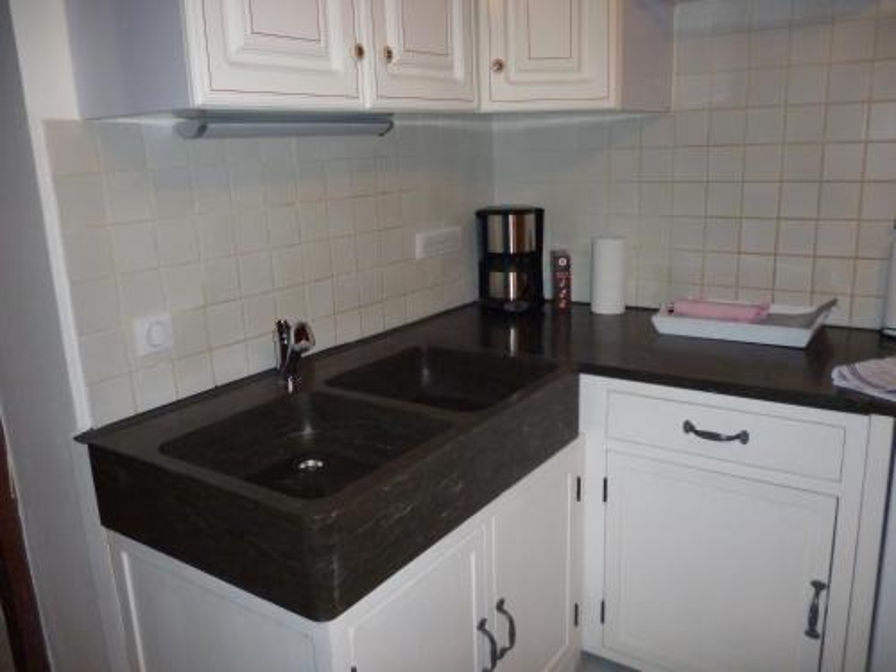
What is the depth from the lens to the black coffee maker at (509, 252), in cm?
227.0
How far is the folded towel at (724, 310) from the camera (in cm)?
196.8
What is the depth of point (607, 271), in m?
2.203
